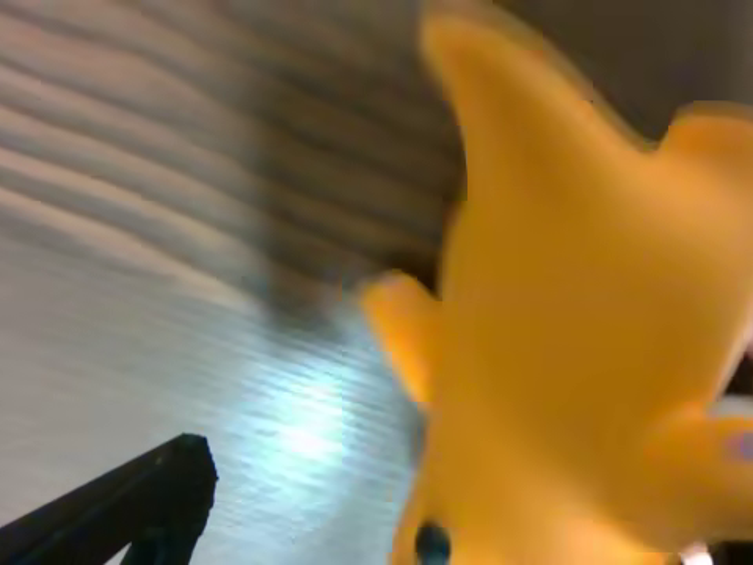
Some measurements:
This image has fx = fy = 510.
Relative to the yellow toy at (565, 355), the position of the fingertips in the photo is lower.
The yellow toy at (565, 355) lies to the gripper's right.
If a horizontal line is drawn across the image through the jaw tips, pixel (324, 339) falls above it.
